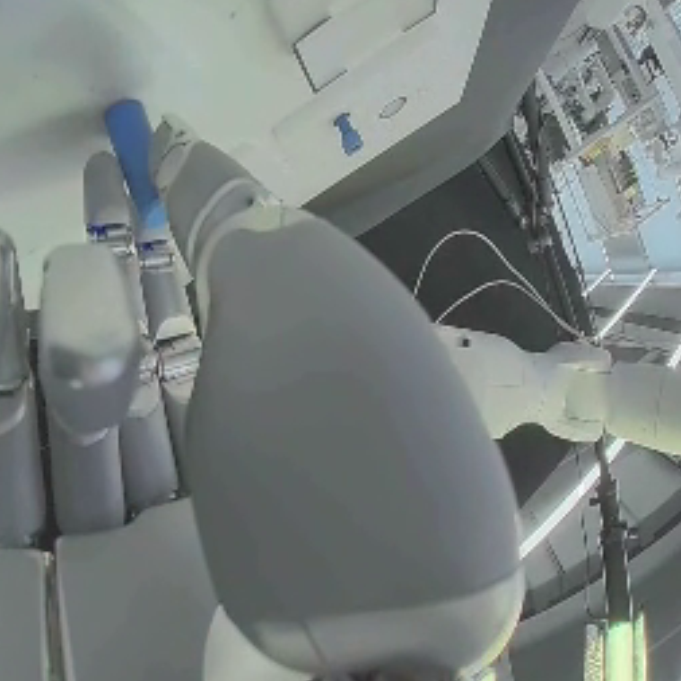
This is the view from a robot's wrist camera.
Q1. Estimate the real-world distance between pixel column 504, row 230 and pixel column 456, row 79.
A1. 54.5 centimeters

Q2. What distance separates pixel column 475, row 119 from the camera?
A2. 42.9 centimeters

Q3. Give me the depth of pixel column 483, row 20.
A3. 20.8 centimeters

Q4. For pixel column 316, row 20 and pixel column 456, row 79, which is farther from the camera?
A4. Pixel column 456, row 79

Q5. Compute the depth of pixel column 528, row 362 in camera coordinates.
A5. 47.9 centimeters

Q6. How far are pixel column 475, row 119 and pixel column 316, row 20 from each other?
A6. 39.0 centimeters

